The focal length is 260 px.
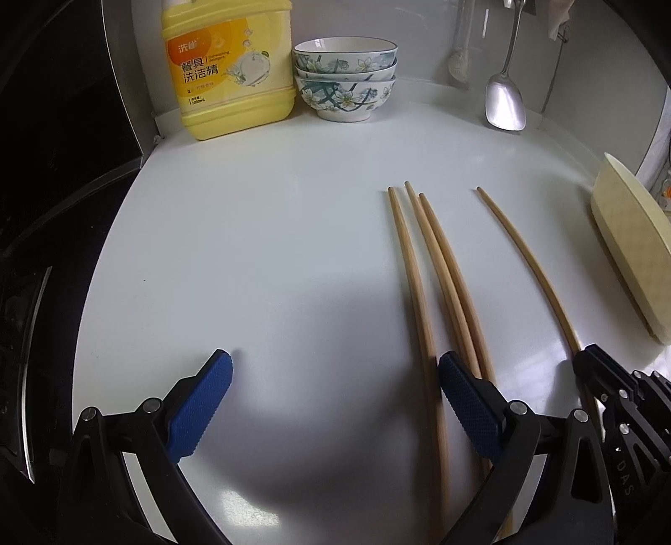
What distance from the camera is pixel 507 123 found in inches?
11.18

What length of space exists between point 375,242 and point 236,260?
87mm

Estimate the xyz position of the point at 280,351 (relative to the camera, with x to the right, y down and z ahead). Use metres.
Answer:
(-0.026, 0.035, 0.119)

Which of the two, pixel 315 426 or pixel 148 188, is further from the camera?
pixel 148 188

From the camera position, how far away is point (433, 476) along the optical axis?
0.278 feet

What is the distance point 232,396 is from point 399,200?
0.168 metres

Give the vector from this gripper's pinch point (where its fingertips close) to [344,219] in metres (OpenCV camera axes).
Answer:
(0.006, -0.075, 0.037)

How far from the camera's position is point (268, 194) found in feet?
0.604

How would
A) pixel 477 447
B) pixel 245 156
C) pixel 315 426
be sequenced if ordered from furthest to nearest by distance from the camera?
1. pixel 245 156
2. pixel 315 426
3. pixel 477 447

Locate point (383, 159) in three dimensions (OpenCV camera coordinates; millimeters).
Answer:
(44, -111, 215)

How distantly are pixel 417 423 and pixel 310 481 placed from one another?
0.055 metres

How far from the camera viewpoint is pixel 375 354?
0.119m

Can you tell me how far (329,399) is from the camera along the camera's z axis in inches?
4.21

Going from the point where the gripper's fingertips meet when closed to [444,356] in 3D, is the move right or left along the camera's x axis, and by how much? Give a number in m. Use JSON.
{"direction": "right", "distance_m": 0.049}

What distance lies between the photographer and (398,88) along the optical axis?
0.306 metres

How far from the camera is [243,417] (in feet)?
0.329

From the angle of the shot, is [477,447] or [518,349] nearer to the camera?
[477,447]

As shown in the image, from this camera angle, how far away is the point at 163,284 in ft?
0.456

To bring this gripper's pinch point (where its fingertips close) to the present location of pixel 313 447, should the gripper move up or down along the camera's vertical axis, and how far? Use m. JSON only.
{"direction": "down", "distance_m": 0.038}

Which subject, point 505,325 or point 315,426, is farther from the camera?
point 505,325

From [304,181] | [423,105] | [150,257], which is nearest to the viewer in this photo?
[150,257]

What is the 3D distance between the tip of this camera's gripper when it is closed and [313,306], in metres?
0.024

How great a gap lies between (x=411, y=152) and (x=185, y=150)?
0.840 feet

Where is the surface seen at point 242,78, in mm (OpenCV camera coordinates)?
(-98, -212, 196)

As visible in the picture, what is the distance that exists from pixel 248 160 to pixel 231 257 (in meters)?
0.119

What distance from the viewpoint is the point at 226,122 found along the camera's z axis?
23.5 cm

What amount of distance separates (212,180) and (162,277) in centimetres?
10.3
